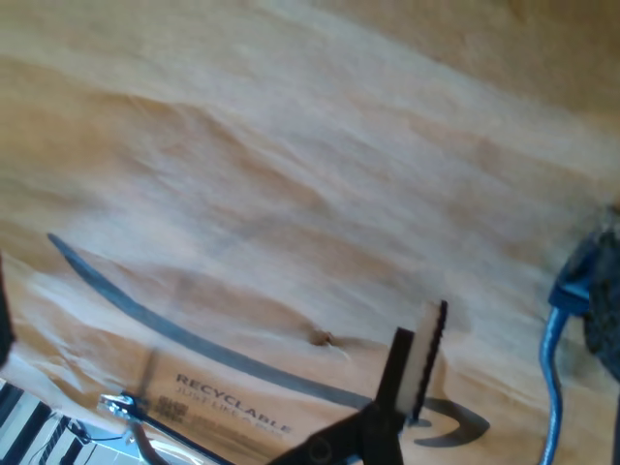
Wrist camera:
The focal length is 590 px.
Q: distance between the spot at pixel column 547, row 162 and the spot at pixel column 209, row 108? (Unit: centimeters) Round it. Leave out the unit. 11
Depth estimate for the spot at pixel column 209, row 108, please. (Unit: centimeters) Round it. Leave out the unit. 20
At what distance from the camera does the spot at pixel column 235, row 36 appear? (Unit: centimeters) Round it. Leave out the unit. 18
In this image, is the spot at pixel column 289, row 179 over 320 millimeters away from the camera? no
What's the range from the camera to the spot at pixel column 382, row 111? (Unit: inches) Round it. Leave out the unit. 7
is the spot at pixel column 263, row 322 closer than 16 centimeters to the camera no
